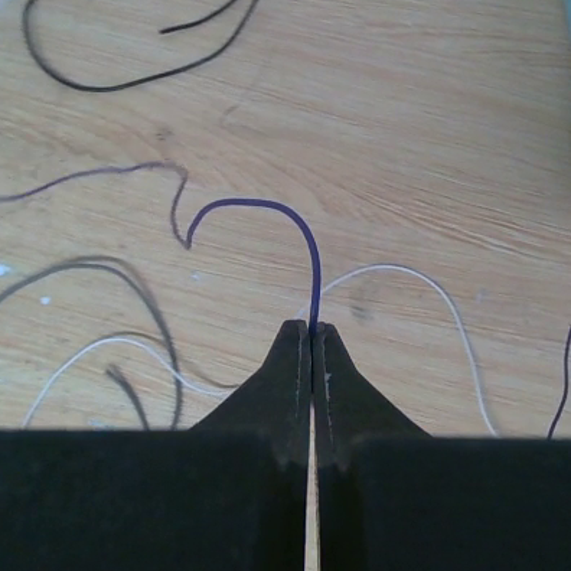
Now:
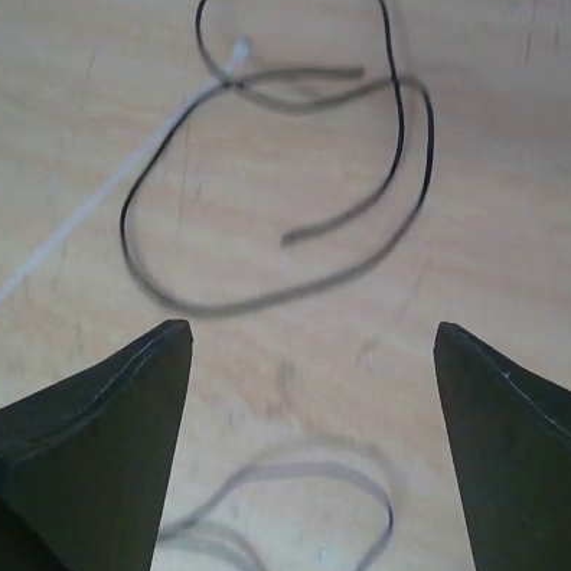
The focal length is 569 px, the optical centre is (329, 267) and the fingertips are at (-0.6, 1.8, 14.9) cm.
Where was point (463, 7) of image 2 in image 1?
out of view
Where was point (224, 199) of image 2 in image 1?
[113, 4]
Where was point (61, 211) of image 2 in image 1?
out of view
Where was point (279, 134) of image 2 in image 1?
out of view
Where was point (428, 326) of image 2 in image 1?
[276, 94]
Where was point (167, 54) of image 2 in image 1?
out of view
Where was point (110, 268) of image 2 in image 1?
[13, 58]
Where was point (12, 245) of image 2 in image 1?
out of view
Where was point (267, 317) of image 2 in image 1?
[147, 92]
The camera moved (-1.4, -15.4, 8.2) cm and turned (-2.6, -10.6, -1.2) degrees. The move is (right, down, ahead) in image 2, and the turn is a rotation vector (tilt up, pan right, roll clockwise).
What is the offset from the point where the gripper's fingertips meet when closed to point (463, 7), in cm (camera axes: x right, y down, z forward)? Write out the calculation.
Match in image 1: out of view, so can't triangulate
Depth ≈ 27.5 cm
Right of the camera ≈ 6.6 cm
Down from the camera ≈ -12.7 cm
From the fingertips = (right, down, depth) - fingertips = (6.6, -12.7, 27.5) - (-0.6, 1.8, 14.9) = (7.2, -14.5, 12.6) cm
Is that point where the fingertips would close? no
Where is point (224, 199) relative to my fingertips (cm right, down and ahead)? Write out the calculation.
Match in image 1: (113, 4)
Lens distortion: small
Corrected for the turn = (113, 4) rotated by (2.6, 10.6, 1.2) degrees = (229, -17)
Disparity in y = -17 - 199 = -216 px
Pixels from centre = -17 - 267 = -284 px
Depth = (focal length × move down - pixels from centre × move ahead) / disparity = (569 × (-15.4) - (-284) × 8.2) / (-216) = (-8762.6 - (-2328.8)) / (-216) = -6433.8 / (-216) = 29.8 cm
Right of the camera = (x - centre x) × depth / focal length = (224 - 329) × 29.8 / 569 = -5.5 cm
Down from the camera = (y - centre y) × depth / focal length = (199 - 267) × 29.8 / 569 = -3.6 cm
From the fingertips = (right, down, depth) - fingertips = (-5.5, -3.6, 29.8) - (-0.6, 1.8, 14.9) = (-4.9, -5.4, 14.9) cm
Is that point where the fingertips would close? no
